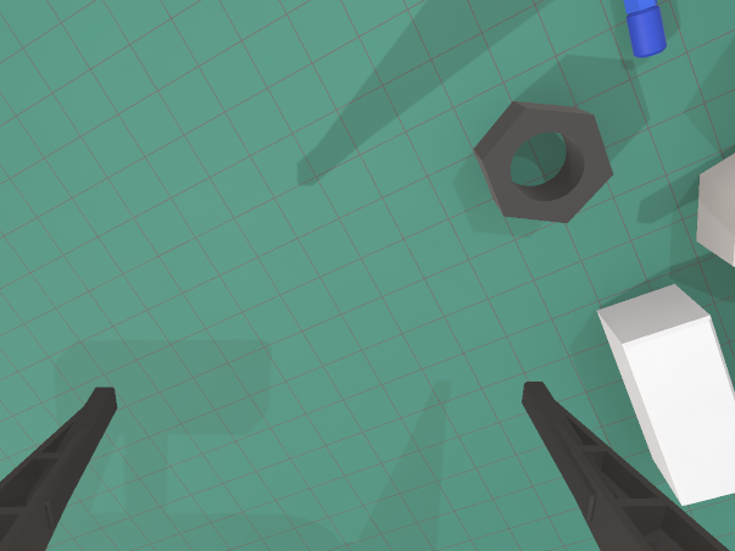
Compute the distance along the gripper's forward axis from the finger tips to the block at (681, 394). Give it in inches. Approx. 0.7 in.
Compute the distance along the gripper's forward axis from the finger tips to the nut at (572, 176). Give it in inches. Approx. 1.4 in.
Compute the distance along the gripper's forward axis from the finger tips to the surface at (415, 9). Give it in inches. Approx. 2.0 in.
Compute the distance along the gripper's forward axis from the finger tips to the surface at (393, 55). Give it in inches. Approx. 2.1 in.
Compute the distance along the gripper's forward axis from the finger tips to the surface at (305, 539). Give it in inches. Approx. 2.2 in.
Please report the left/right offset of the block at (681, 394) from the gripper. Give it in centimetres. Best guess: 11.2 cm to the right.
